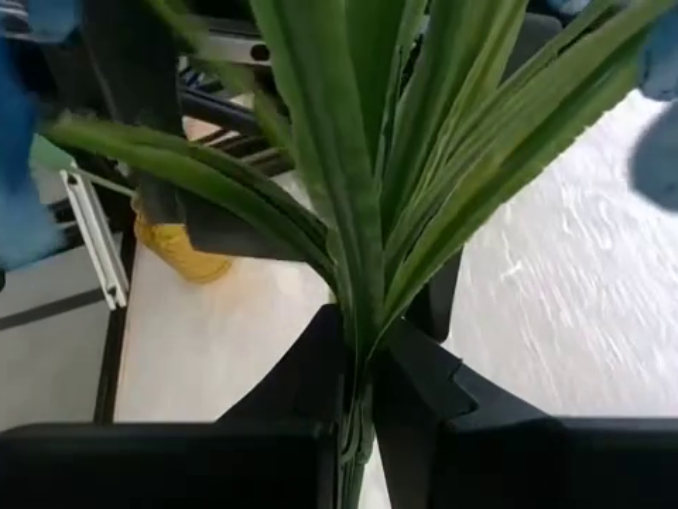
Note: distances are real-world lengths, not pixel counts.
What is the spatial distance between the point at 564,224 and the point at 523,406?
361 mm

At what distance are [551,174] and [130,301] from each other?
42.5 cm

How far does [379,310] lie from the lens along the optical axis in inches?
3.75

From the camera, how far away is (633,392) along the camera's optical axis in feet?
0.976

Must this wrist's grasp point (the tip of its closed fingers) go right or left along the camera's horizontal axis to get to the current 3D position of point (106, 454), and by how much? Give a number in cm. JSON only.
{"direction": "left", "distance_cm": 2.3}

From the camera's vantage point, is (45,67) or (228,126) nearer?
(45,67)

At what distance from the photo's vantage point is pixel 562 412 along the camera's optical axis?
0.301 meters

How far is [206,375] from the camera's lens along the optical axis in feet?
1.266

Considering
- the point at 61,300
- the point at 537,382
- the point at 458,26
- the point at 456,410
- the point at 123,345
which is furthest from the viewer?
the point at 61,300

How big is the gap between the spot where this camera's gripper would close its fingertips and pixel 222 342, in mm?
317

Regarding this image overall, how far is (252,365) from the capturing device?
1.247ft

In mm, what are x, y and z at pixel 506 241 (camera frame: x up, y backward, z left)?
(11, -389, -140)

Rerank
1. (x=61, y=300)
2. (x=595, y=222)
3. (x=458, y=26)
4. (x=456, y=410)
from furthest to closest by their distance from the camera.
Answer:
(x=61, y=300), (x=595, y=222), (x=458, y=26), (x=456, y=410)

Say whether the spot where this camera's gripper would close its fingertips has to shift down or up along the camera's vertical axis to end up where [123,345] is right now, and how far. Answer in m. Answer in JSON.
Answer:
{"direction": "down", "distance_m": 0.070}

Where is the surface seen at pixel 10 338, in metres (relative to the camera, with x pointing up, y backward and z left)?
(-0.325, -1.703, 1.268)

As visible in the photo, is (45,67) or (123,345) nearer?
(45,67)

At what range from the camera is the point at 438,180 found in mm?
95

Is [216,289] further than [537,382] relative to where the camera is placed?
Yes

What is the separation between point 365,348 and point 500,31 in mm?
71

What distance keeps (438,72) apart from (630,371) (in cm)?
29.3

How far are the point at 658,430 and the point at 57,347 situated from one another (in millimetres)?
1916

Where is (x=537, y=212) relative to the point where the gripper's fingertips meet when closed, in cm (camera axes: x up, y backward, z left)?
(5.3, -28.7, -16.3)

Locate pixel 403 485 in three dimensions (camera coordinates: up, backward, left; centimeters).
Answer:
(-3.9, -7.8, -1.1)

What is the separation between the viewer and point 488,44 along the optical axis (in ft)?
0.309

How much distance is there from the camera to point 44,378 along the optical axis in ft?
5.058

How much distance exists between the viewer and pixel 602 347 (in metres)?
0.318

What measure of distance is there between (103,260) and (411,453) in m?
0.468
